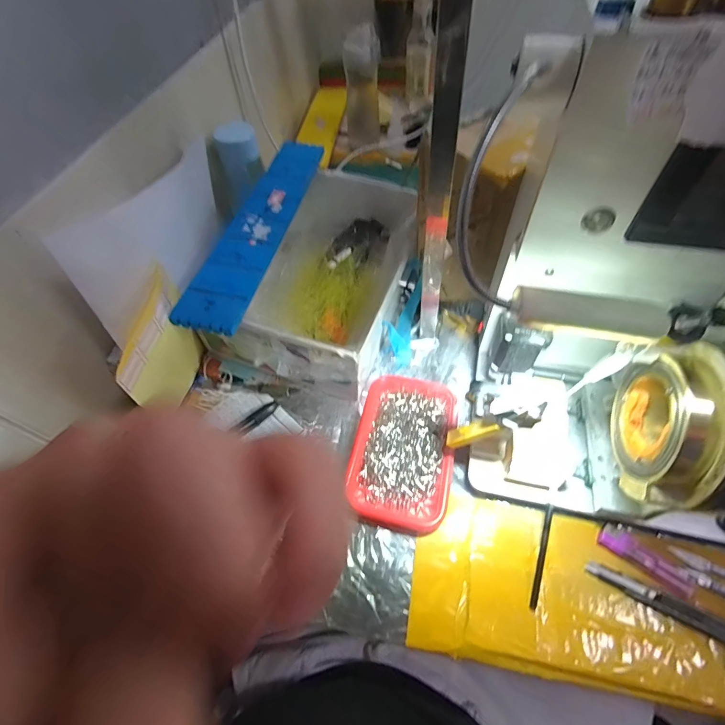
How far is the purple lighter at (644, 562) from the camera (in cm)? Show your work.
Edges: (601, 530), (694, 592)
True span ≈ 10.2 cm
Apparent span = √((694 - 601)² + (592 - 530)²) = 112 px
Focal length ≈ 370 px
Depth = focal length × true span / apparent span = 370 × 10.2 / 112 = 33.7 cm
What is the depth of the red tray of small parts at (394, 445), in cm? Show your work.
Edges: (417, 378), (388, 529)
True span ≈ 17.1 cm
Apparent span = √((417 - 388)² + (529 - 378)²) = 154 px
Depth = focal length × true span / apparent span = 370 × 17.1 / 154 = 41.1 cm
